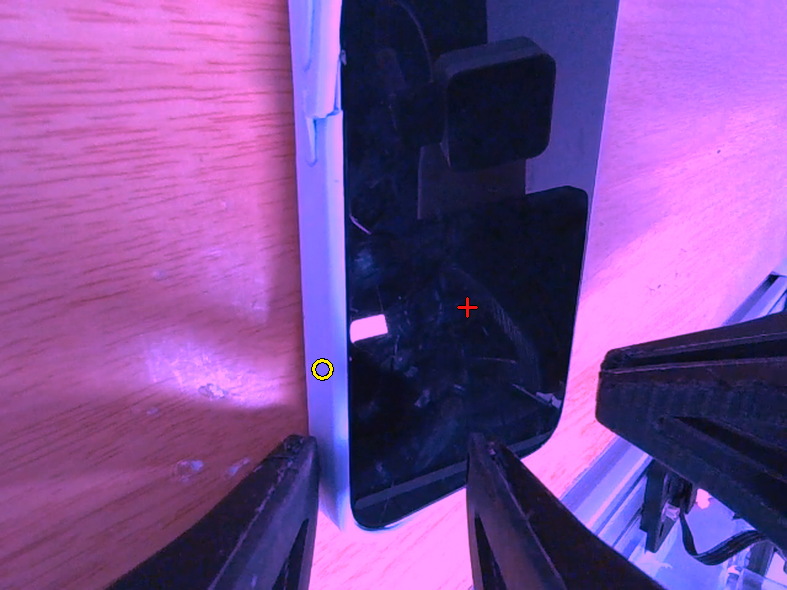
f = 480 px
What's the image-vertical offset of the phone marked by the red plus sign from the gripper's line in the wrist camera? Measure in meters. Approximately 0.022 m up.
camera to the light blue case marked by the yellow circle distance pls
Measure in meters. The camera is 0.089 m from the light blue case marked by the yellow circle.
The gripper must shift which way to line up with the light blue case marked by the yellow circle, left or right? The answer is left.
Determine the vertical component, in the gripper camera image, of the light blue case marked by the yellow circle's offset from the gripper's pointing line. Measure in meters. 0.020 m up.
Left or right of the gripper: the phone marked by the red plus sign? Right, that's it.
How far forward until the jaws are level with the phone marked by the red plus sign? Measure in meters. The phone marked by the red plus sign: 0.023 m.
